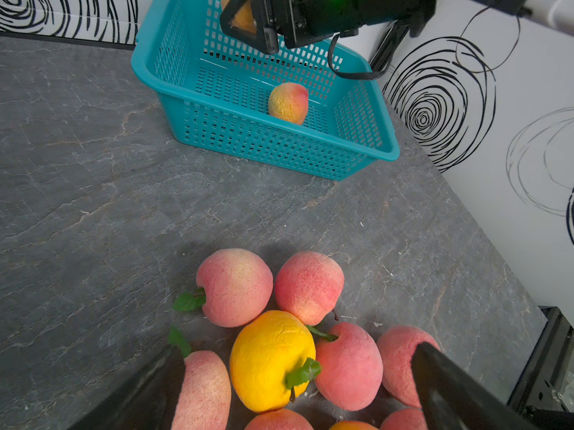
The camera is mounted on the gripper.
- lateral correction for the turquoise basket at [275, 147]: left by 31 millimetres
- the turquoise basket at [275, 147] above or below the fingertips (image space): above
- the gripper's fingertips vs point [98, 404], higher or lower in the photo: higher
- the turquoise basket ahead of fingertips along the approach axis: 285 millimetres
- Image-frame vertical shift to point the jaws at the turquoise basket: up
